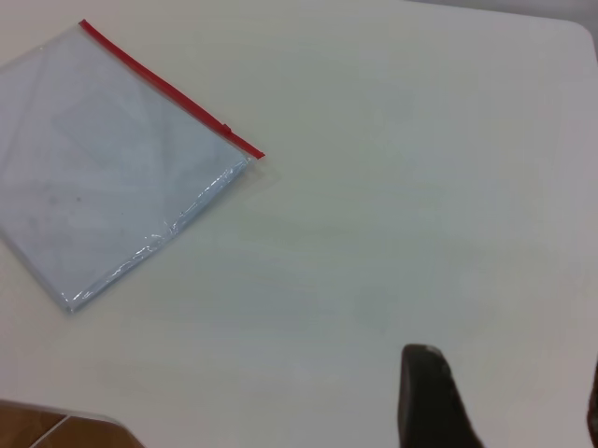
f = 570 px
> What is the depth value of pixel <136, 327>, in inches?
Roughly 19 in
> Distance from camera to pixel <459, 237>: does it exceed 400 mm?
Yes
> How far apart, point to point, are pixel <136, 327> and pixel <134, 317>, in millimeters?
Roughly 9 mm
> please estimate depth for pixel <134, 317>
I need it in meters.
Roughly 0.50 m
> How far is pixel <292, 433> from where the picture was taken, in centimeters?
Roughly 45 cm
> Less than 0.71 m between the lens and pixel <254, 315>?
Yes
